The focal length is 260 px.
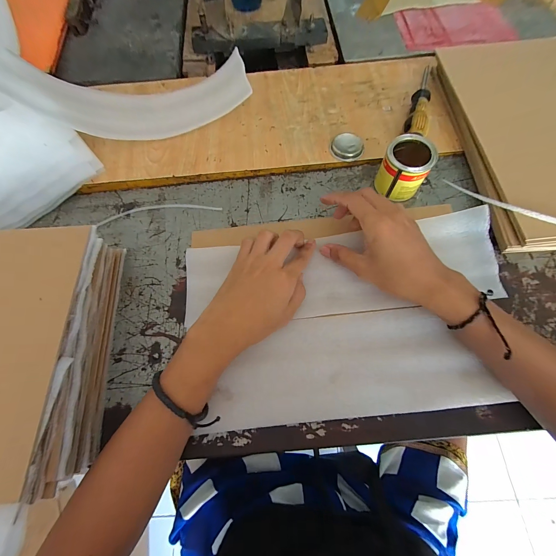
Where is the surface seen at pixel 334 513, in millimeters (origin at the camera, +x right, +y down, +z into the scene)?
(91, 381, 424)

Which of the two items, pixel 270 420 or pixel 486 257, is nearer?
pixel 270 420

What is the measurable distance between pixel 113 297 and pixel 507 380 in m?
0.428

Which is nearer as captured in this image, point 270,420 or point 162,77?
point 270,420

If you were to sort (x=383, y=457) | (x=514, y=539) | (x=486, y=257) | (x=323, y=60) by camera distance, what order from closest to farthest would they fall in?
(x=486, y=257), (x=323, y=60), (x=383, y=457), (x=514, y=539)

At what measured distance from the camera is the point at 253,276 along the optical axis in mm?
262

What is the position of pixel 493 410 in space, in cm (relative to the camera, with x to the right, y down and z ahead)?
(21.4, 13.1, 26.1)

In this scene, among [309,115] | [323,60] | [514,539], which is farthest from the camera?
[514,539]

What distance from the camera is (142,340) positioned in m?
0.304

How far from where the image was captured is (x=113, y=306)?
0.313 meters

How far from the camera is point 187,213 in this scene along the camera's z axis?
0.367 m

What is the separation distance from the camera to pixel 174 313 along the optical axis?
1.036 ft

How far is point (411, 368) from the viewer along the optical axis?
0.903ft

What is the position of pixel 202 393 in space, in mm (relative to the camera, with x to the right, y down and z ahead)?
(-70, 107, 243)

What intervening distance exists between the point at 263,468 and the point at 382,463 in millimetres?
232

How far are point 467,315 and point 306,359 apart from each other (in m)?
0.157

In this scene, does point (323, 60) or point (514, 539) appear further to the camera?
point (514, 539)

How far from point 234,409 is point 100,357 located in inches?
6.15

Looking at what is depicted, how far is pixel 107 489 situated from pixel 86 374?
0.107 metres

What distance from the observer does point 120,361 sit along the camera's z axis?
0.975ft

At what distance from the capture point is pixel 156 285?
330mm

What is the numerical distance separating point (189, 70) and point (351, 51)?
293 mm

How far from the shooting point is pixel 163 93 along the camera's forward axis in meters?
0.441
